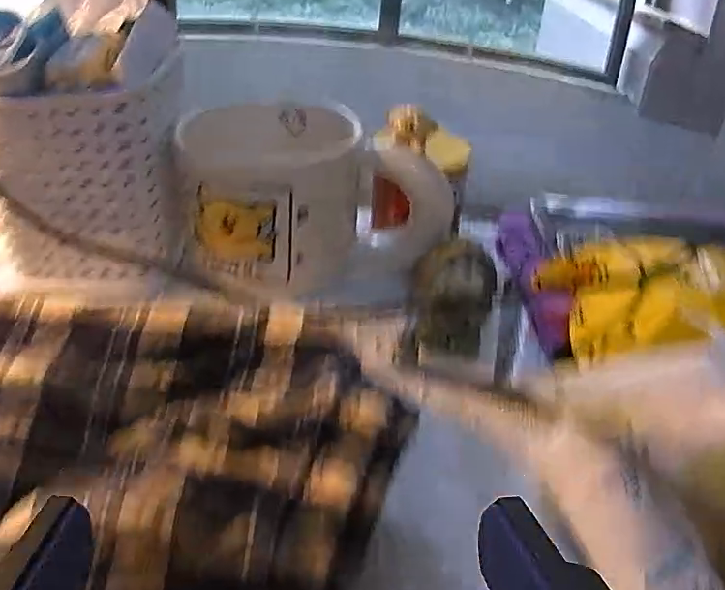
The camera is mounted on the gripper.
The surface at column 428, row 326 has a depth from the camera of 11 inches.
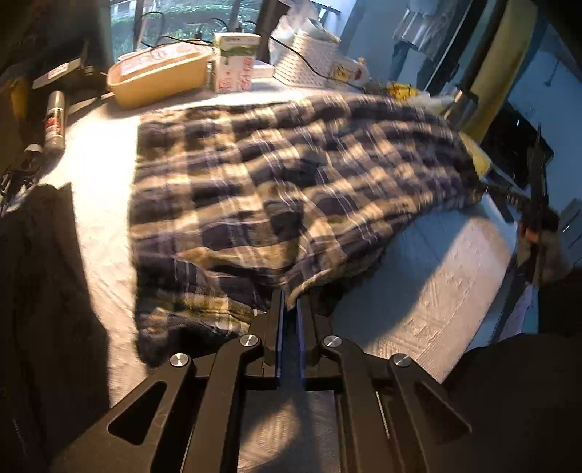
The surface at column 420, row 266 has a depth from the camera of 8 inches.
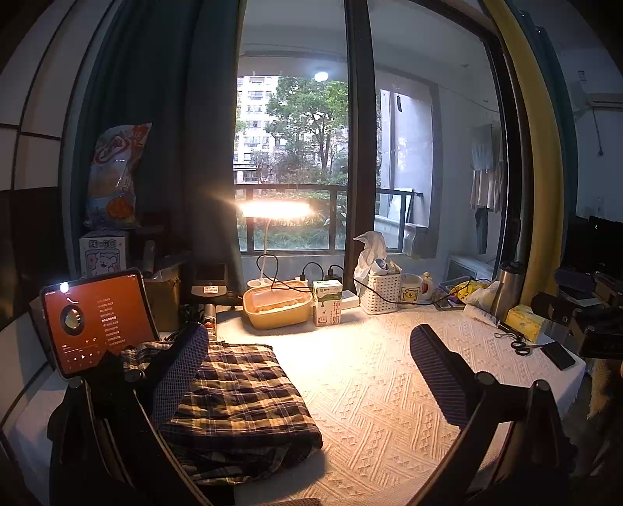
The surface at column 118, row 324 has a depth from the camera of 14 inches.
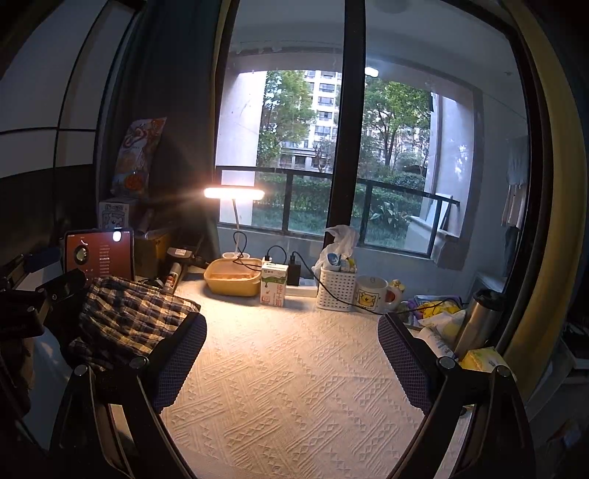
The surface at column 210, row 372 has a depth from the camera of 14 inches.
